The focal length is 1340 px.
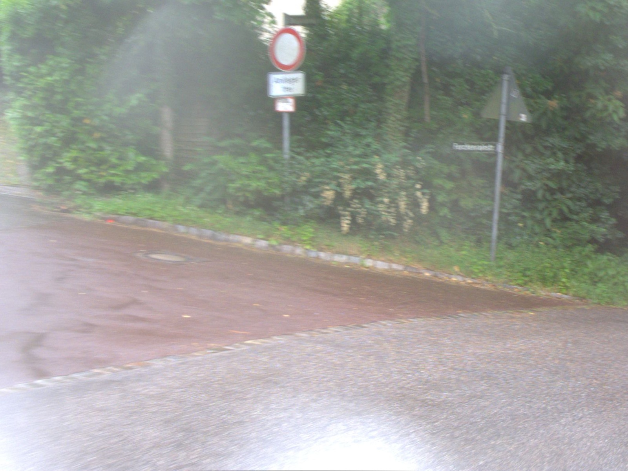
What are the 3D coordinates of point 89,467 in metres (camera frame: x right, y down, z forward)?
(-1.16, 1.19, 6.96)

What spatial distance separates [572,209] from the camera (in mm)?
20032

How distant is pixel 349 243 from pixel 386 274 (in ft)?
2.73

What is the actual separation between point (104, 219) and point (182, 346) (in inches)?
283

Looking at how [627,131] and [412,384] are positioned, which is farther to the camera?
[627,131]

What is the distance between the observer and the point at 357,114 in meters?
19.3

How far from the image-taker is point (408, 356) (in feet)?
38.0

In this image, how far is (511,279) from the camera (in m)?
18.6

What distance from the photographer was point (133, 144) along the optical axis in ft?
62.8

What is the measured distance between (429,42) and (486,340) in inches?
245

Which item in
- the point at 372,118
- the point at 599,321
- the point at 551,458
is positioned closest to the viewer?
the point at 551,458

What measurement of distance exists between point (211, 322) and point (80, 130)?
24.7 ft

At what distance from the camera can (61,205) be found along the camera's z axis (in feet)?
62.2

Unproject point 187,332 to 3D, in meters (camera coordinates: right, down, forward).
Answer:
(-1.12, 0.86, 11.91)

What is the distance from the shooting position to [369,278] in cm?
1693

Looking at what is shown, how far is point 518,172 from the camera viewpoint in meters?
19.7

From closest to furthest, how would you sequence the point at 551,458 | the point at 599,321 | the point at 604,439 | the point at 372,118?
the point at 551,458 < the point at 604,439 < the point at 599,321 < the point at 372,118

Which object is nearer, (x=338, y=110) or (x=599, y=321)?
(x=599, y=321)

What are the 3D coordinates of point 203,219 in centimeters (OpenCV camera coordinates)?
(-149, -21, 1806)

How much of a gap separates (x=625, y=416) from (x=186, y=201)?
31.8ft

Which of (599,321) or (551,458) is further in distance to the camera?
(599,321)

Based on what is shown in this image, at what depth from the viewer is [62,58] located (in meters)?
19.3

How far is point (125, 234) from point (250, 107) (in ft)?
10.9
